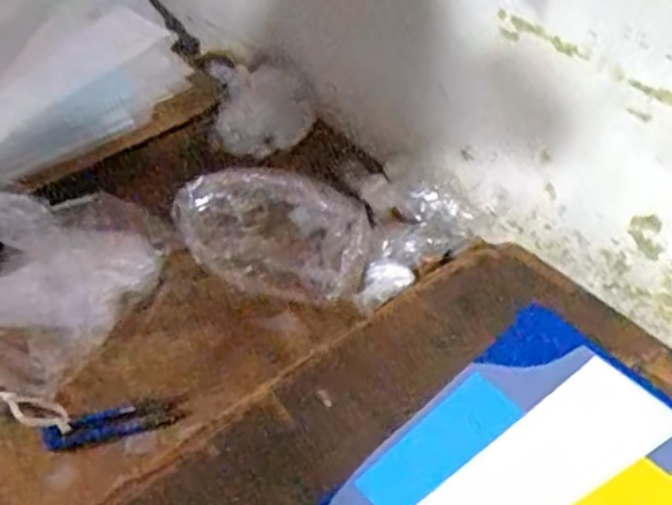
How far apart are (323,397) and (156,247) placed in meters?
0.240

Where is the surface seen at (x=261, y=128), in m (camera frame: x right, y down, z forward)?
(-0.090, -0.150, 0.926)

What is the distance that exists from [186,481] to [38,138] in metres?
0.428

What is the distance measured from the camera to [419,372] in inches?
27.77

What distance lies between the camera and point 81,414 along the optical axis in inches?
27.23

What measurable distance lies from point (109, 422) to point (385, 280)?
0.297 metres

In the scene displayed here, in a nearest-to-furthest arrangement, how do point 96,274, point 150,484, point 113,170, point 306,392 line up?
point 150,484 → point 306,392 → point 96,274 → point 113,170

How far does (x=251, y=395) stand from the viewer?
0.701m

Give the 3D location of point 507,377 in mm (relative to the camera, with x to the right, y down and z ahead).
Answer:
(156, 114, 698)

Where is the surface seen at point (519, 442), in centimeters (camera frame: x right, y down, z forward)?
(15.7, 16.2, 65.5)

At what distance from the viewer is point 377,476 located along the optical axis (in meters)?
0.624

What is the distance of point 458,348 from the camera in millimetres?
719

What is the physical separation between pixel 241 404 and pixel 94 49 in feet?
1.582

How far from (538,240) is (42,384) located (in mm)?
513

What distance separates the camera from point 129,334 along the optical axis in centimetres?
75.1

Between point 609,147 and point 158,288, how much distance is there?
1.504ft

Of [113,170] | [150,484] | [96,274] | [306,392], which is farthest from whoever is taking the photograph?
[113,170]

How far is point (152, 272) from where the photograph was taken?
2.568 ft

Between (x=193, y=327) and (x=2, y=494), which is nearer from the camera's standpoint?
(x=2, y=494)

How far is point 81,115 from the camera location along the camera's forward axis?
851mm

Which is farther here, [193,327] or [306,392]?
[193,327]

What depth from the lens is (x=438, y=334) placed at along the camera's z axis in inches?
28.73
